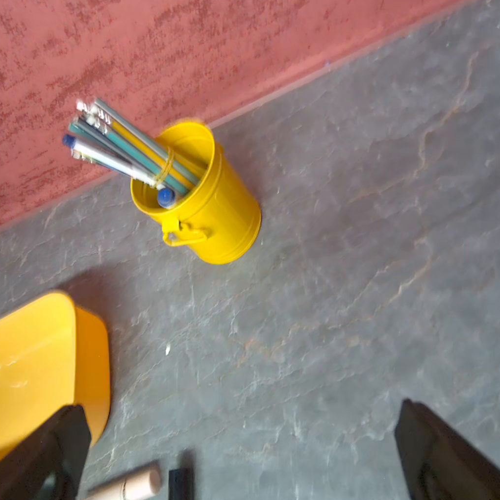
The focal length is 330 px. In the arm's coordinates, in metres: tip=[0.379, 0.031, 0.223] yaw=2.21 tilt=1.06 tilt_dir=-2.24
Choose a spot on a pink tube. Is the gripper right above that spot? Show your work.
Pink tube: pixel (120, 496)
Where the gripper would land: (351, 439)
Gap right in the picture ≈ -0.205 m
Gap up in the picture ≈ -0.043 m
Picture right, in the arm's axes = (cos(yaw), sin(yaw)) = (cos(2.21), sin(2.21)) = (-0.597, 0.803)
Picture up, in the arm's axes = (-sin(yaw), cos(yaw)) = (-0.803, -0.597)
Move = gap right × picture right + gap up × picture up = -0.205 × (-0.597, 0.803) + (-0.043) × (-0.803, -0.597) = (0.157, -0.139) m
Target = tip + move = (0.379, 0.031) + (0.157, -0.139) = (0.536, -0.108) m
Length of the move = √(0.157² + (-0.139)²) = 0.210 m
Lined up (within 0.02 m)? 0.210 ≥ 0.02, so no
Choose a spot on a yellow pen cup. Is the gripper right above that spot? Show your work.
Yellow pen cup: pixel (206, 210)
Where the gripper would land: (351, 439)
Gap right in the picture ≈ -0.085 m
Gap up in the picture ≈ 0.165 m
Picture right, in the arm's axes = (cos(yaw), sin(yaw)) = (cos(2.21), sin(2.21)) = (-0.597, 0.803)
Picture up, in the arm's axes = (-sin(yaw), cos(yaw)) = (-0.803, -0.597)
Move = gap right × picture right + gap up × picture up = -0.085 × (-0.597, 0.803) + 0.165 × (-0.803, -0.597) = (-0.082, -0.167) m
Target = tip + move = (0.379, 0.031) + (-0.082, -0.167) = (0.297, -0.136) m
Length of the move = √((-0.082)² + (-0.167)²) = 0.186 m
Lined up (within 0.02 m)? 0.186 ≥ 0.02, so no
